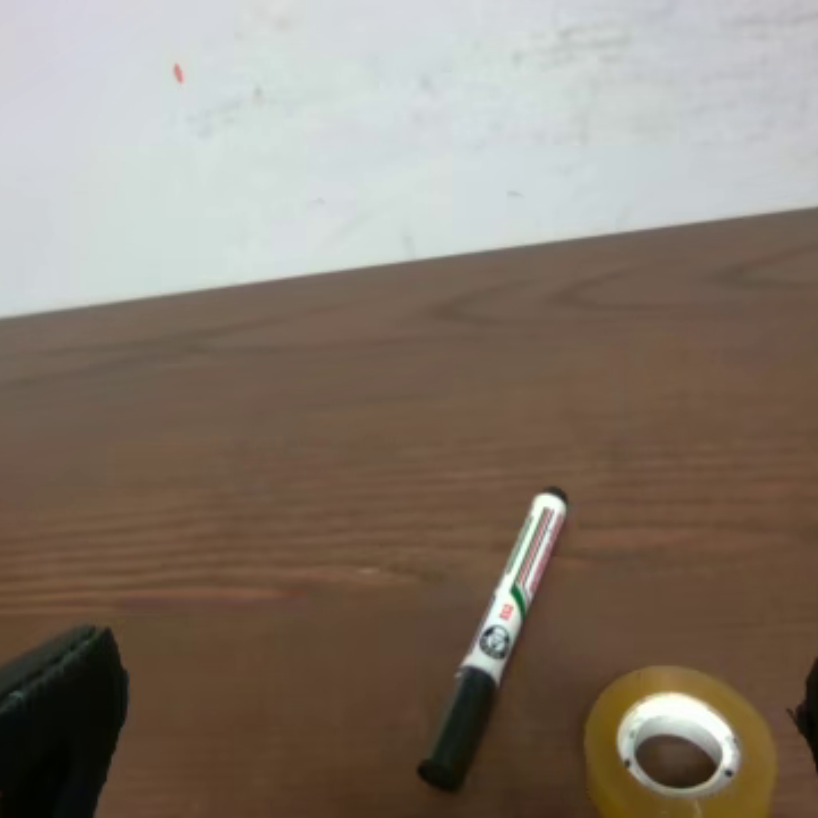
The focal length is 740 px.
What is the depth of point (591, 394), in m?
0.417
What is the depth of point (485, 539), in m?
0.334
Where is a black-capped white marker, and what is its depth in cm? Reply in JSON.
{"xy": [444, 764], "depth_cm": 23.6}
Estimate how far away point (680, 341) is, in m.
0.449
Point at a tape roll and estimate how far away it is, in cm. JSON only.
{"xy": [662, 703], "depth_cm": 23.2}
